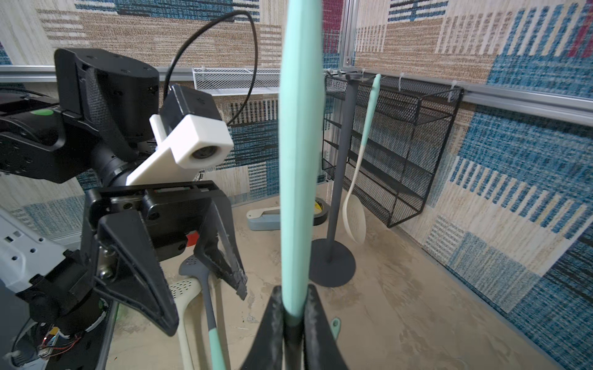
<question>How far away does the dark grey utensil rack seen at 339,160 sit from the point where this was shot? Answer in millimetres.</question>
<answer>395mm</answer>
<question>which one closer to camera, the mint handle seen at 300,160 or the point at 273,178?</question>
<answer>The mint handle seen at 300,160</answer>
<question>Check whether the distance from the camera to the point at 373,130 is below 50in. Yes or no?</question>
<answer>Yes</answer>
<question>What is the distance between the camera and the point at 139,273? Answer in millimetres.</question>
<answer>141mm</answer>
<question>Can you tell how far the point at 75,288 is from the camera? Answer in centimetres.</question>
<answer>34.7cm</answer>
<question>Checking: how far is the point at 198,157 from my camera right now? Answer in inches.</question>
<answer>6.1in</answer>
